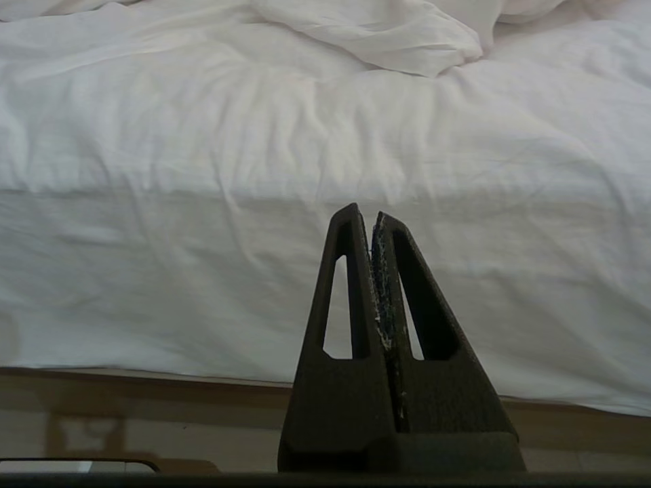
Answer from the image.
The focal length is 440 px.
Input: The point at [255, 259] and the point at [123, 331]: how much farther off is the second one (cm)? A rough figure will do. Reply in plain English.
Output: Relative to the camera, the point at [123, 331] is deeper than the point at [255, 259] by 8cm.
Input: The point at [468, 179] and the point at [158, 99]: how much farther off is the second one (cm)? A rough figure will do. Reply in plain English.
Output: Relative to the camera, the point at [158, 99] is deeper than the point at [468, 179] by 6cm.
Input: The point at [239, 264] and the point at [45, 332]: how much farther off is the second one (cm)? A rough figure will do. Reply in plain English.
Output: Relative to the camera, the point at [45, 332] is deeper than the point at [239, 264] by 9cm.
